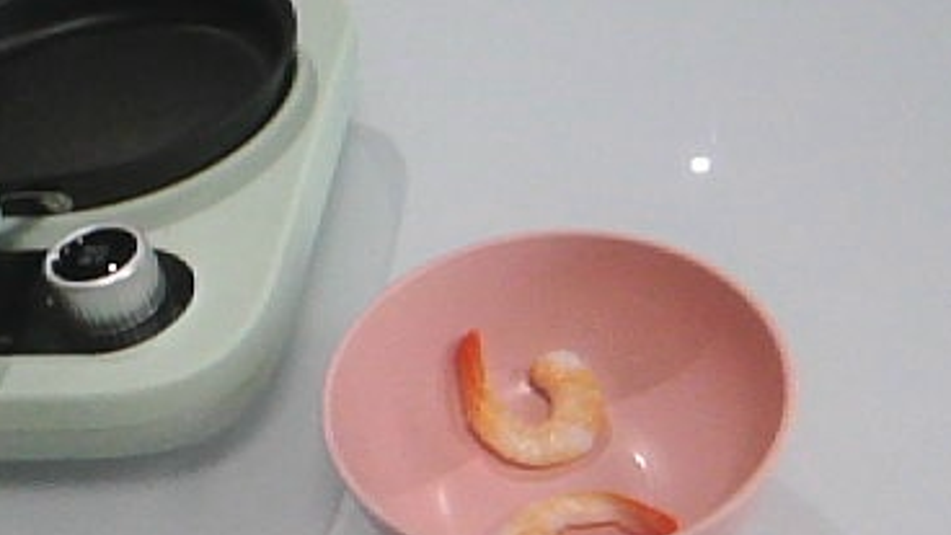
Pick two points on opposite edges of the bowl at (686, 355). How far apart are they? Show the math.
True size ≈ 13.0 cm
Edges: (324, 400), (789, 400)
Apparent size = 789 - 324 = 465 px
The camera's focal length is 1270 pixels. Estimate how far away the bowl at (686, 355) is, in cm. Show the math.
Depth = focal length × true size / apparent size = 1270 × 13.0 / 465 = 35.5 cm
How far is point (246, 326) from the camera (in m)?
0.387
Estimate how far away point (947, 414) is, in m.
0.411
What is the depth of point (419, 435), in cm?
39.2
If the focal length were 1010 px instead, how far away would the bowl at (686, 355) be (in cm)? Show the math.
Depth = focal length × true size / apparent size = 1010 × 13.0 / 465 = 28.2 cm
